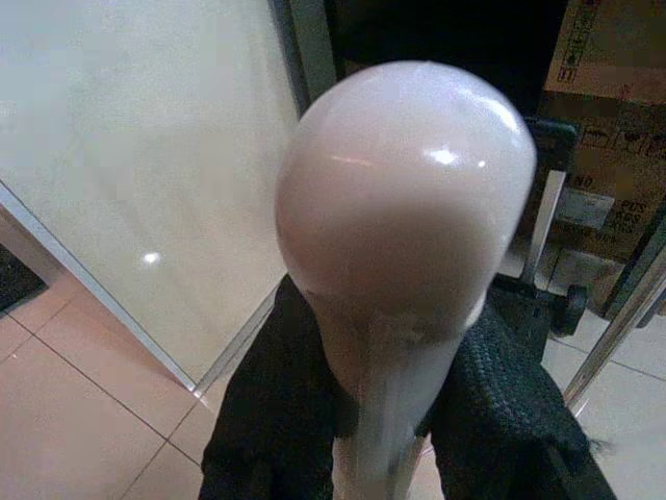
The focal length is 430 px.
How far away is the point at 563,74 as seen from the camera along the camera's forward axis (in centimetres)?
68.0

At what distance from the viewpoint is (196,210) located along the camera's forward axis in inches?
30.11

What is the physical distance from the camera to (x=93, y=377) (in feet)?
3.090

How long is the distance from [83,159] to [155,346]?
0.365 meters

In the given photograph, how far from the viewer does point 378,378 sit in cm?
6.2

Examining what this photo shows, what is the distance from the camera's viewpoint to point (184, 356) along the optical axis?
847 millimetres

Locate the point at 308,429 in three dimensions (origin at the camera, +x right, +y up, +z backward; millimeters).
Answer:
(-4, -24, -57)

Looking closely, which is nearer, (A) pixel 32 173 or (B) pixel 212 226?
(A) pixel 32 173

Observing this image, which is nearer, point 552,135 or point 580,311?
point 552,135

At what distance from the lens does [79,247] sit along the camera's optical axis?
0.608 meters

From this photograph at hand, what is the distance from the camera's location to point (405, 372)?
2.40 inches

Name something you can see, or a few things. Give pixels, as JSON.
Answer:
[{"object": "broom handle", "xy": [406, 208]}]

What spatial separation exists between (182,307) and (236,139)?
339 mm

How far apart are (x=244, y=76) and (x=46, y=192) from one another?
38.6 cm

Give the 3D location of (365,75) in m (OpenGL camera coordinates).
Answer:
(0.004, 0.029, -0.070)

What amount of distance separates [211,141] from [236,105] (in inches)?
3.31

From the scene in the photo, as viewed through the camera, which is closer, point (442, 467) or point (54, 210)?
point (442, 467)

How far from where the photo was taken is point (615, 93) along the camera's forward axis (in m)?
0.664
